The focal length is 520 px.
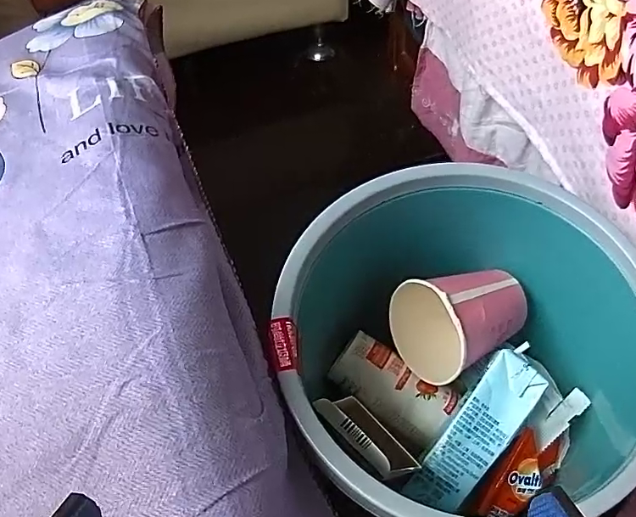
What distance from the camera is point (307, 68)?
121.6 cm

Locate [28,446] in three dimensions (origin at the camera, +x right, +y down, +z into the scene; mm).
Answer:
(-122, 73, 184)

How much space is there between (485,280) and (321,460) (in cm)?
19.0

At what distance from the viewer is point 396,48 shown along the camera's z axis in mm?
858

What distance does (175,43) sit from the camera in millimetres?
1003

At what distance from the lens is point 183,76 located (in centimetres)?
120.1

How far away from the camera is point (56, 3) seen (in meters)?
0.839

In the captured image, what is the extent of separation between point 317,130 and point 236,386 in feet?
3.076

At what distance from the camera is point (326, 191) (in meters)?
0.985

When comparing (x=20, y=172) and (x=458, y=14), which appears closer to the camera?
(x=20, y=172)

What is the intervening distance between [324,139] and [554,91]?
27.64 inches

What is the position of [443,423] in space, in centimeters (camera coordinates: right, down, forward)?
(8.8, 11.3, 34.5)

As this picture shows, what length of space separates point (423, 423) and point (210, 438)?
7.86 inches

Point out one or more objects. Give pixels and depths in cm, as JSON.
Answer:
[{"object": "light-blue carton", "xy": [482, 428], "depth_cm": 29.8}, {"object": "purple cloth", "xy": [27, 312], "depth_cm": 22.6}, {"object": "orange Ovaltine packet", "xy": [519, 478], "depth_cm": 30.6}, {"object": "pink paper cup", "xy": [459, 317], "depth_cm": 31.7}, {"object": "teal bin", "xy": [604, 278], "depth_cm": 30.6}, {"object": "white-and-red carton", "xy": [393, 389], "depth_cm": 35.1}]

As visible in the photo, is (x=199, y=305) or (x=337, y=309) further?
(x=337, y=309)

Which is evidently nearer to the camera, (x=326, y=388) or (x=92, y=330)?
(x=92, y=330)

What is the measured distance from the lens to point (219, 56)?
48.82 inches

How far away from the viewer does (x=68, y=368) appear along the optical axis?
0.205 metres
